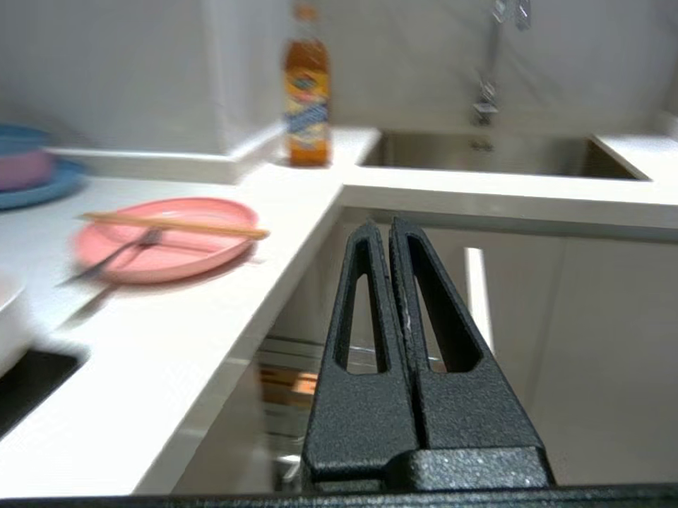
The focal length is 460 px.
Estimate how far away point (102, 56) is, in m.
0.70
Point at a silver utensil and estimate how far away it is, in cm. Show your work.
Pixel: (150, 238)
Edges: (60, 285), (162, 231)
Span in pixels = sqrt((162 - 60)^2 + (285 - 231)^2) = 115 px
Real span ≈ 12.3 cm
Depth = focal length * real span / span in pixels = 460 * 12.3 / 115 = 49.2 cm
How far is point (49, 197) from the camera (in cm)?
67.5
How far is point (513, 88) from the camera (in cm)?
118.8
